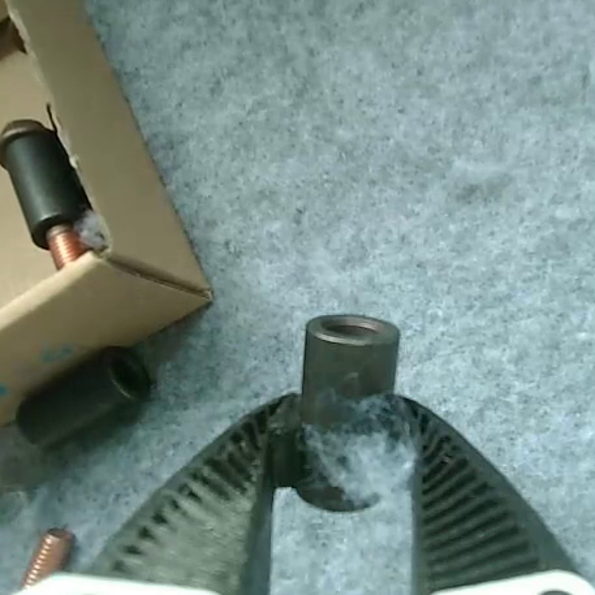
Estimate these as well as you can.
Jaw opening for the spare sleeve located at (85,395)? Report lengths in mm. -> Something like 17 mm.
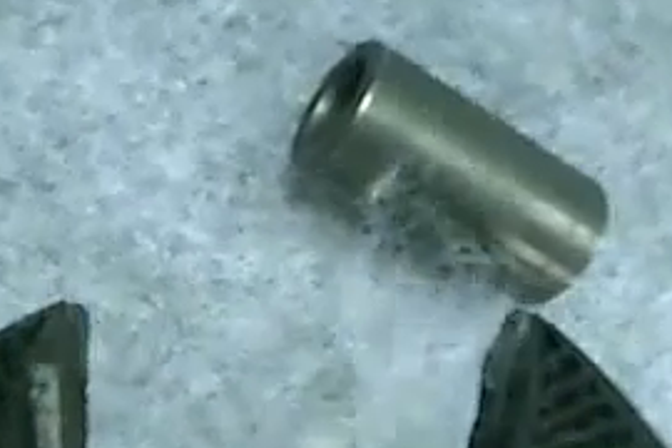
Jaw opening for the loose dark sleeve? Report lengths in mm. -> Something like 18 mm.
